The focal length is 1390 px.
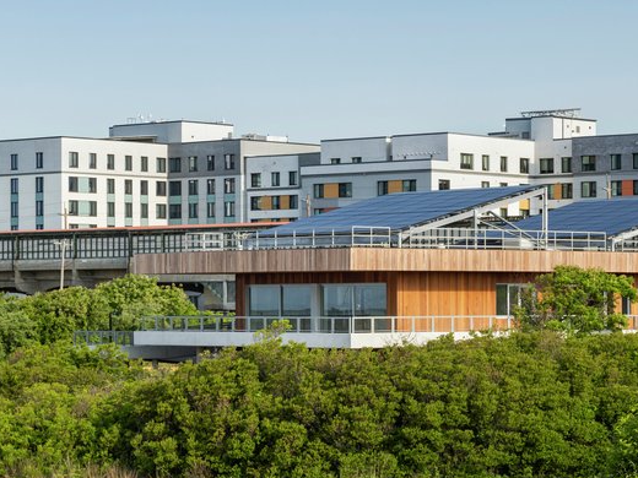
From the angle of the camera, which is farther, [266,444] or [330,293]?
[330,293]

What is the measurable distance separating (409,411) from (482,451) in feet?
5.41

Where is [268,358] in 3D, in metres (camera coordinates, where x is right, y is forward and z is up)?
(-1.04, 28.34, -2.44)

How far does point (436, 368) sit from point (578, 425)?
302 cm

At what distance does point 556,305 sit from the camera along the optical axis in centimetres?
4546

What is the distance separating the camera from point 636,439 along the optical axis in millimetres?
23945

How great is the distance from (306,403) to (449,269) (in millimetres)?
19405

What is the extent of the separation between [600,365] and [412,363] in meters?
4.09

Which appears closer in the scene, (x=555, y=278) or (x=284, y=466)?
(x=284, y=466)

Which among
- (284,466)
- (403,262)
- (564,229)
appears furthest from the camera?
(564,229)

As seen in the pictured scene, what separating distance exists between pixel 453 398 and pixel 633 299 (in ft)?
82.4

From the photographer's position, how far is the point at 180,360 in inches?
1930

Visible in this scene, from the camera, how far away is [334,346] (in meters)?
43.5

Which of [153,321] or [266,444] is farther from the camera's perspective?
[153,321]

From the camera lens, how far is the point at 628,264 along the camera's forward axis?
50341 mm

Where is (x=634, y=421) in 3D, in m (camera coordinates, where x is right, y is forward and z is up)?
(5.64, 24.55, -3.25)

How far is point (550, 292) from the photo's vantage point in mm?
45971

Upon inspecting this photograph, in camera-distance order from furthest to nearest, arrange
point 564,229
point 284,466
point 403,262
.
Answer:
point 564,229 → point 403,262 → point 284,466

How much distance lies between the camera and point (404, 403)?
86.6ft

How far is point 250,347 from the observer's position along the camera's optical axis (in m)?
29.6

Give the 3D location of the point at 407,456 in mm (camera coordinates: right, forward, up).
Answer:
(1647, 25608, -4032)

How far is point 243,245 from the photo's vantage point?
157ft

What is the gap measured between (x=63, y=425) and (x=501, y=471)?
9208mm
